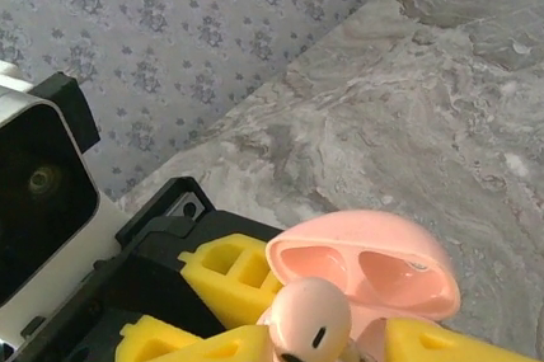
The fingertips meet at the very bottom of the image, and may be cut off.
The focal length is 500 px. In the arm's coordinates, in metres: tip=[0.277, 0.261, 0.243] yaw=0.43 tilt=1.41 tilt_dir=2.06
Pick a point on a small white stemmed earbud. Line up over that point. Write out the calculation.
Small white stemmed earbud: at (310, 313)
Spot straight below the gripper: (330, 345)
Offset right in the image: about 0.001 m
Offset up in the image: about 0.000 m
Image right, in the arm's axes = (cos(yaw), sin(yaw)) = (cos(0.43), sin(0.43)) = (0.909, 0.417)
Image up, in the arm's axes = (-sin(yaw), cos(yaw)) = (-0.417, 0.909)
Move = offset right * image right + offset up * image up = 0.001 * (0.909, 0.417) + 0.000 * (-0.417, 0.909) = (0.001, 0.000) m
Target = tip + move = (0.277, 0.261) + (0.001, 0.000) = (0.278, 0.261) m
Length of the move = sqrt(0.001^2 + 0.000^2) = 0.001 m
Lined up to begin with (within 0.02 m)? 0.001 < 0.02, so yes
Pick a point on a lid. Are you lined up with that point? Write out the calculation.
Lid: at (383, 259)
Spot straight below the gripper: (330, 345)
Offset right in the image: about 0.011 m
Offset up in the image: about 0.020 m
Image right, in the arm's axes = (cos(yaw), sin(yaw)) = (cos(0.43), sin(0.43)) = (0.909, 0.417)
Image up, in the arm's axes = (-sin(yaw), cos(yaw)) = (-0.417, 0.909)
Move = offset right * image right + offset up * image up = 0.011 * (0.909, 0.417) + 0.020 * (-0.417, 0.909) = (0.002, 0.023) m
Target = tip + move = (0.277, 0.261) + (0.002, 0.023) = (0.279, 0.284) m
Length of the move = sqrt(0.002^2 + 0.023^2) = 0.023 m
Lined up (within 0.02 m)? 0.023 >= 0.02, so no
